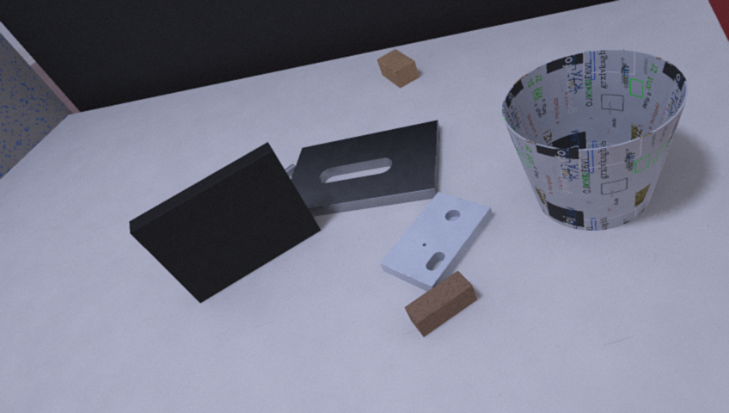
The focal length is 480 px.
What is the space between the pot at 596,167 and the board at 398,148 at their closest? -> 10.6 centimetres
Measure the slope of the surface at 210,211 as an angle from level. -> 90 deg
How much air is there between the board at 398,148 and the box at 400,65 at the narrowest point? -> 12.7 centimetres
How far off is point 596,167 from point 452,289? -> 15.8 centimetres
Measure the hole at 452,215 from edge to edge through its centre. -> 1.6 centimetres
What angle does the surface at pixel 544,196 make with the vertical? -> 10 deg
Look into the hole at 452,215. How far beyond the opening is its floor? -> 1.1 centimetres
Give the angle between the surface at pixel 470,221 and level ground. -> 0 deg
